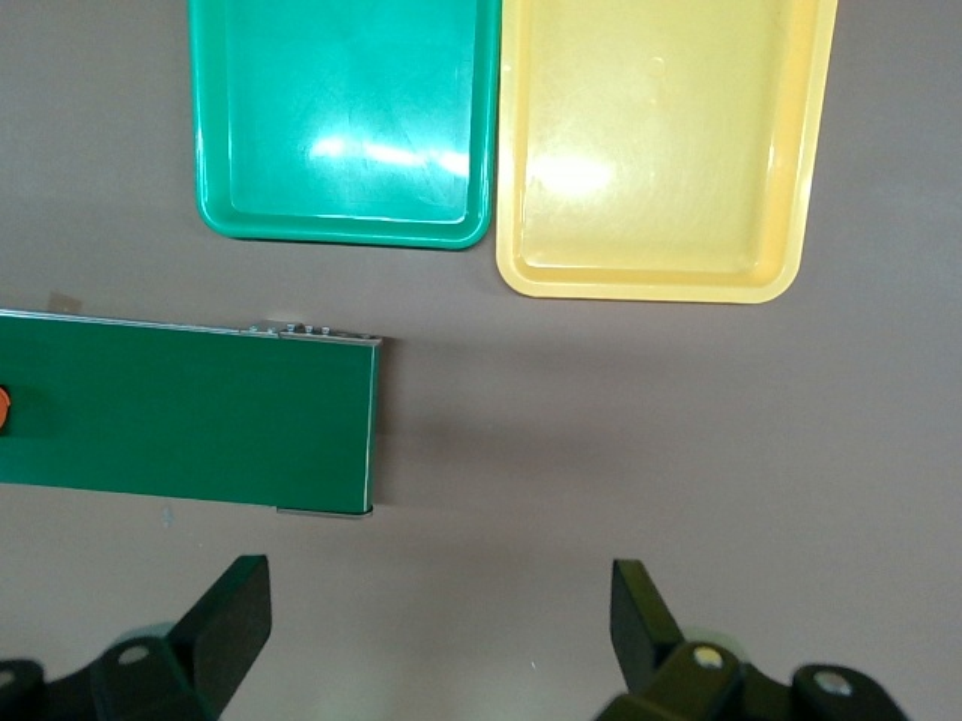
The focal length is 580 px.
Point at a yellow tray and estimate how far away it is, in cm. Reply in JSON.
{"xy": [659, 131], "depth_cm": 50.3}
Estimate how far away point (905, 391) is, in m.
0.55
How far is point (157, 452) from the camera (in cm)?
49.3
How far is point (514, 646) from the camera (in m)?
0.61
